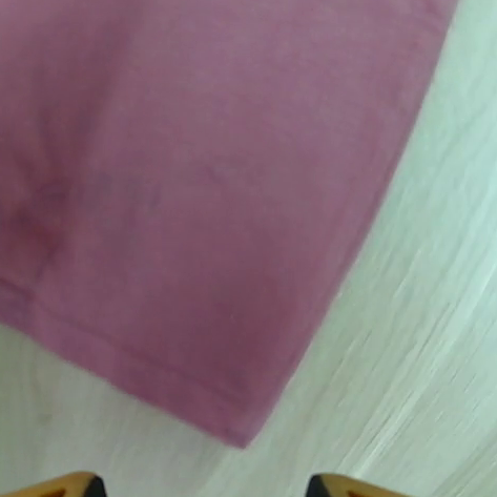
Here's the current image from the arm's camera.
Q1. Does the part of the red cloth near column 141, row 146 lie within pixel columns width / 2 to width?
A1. No

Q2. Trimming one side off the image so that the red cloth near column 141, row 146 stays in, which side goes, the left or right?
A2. Right

